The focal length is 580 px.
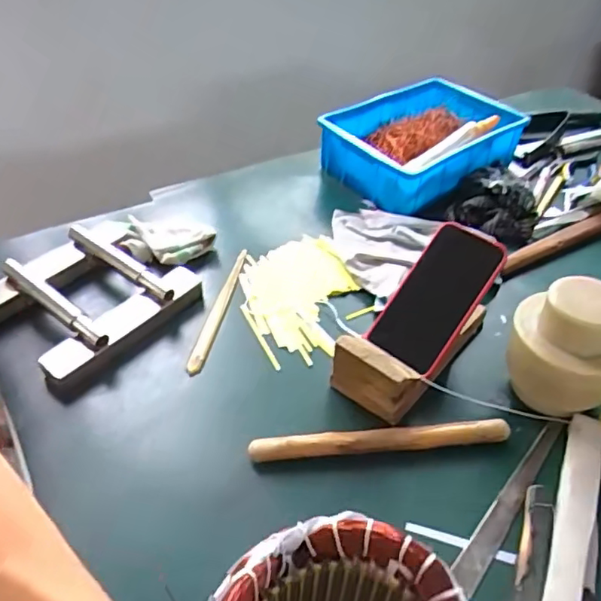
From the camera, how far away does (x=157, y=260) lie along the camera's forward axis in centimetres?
71.8

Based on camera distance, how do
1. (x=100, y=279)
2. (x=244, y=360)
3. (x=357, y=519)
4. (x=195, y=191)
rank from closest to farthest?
1. (x=357, y=519)
2. (x=244, y=360)
3. (x=100, y=279)
4. (x=195, y=191)

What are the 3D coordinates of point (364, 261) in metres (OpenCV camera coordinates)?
(0.082, -0.050, 0.744)

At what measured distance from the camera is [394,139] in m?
0.939

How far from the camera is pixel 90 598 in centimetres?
24.1

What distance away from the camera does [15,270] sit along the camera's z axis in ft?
2.144

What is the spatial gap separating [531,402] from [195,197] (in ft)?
1.909

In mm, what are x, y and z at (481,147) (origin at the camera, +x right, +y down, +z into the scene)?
(285, -240, 910)

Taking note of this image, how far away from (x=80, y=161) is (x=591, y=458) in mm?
1522

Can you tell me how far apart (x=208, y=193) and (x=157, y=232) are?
0.652ft

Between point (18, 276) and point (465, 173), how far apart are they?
64.5cm

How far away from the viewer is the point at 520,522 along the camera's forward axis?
499mm

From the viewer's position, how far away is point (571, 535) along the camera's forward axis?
1.573ft

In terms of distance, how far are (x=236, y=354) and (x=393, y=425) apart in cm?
18.6

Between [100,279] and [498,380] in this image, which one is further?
[100,279]

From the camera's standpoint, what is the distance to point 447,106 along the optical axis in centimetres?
102.6

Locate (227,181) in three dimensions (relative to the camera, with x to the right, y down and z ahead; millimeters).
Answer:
(-115, -190, 919)

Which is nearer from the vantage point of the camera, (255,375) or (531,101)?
(255,375)

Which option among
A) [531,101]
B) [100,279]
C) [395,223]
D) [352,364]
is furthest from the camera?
[531,101]

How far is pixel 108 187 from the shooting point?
1665 millimetres

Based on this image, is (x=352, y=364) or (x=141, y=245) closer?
(x=352, y=364)

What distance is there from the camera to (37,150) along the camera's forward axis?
1.655 metres

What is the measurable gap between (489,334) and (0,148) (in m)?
1.546
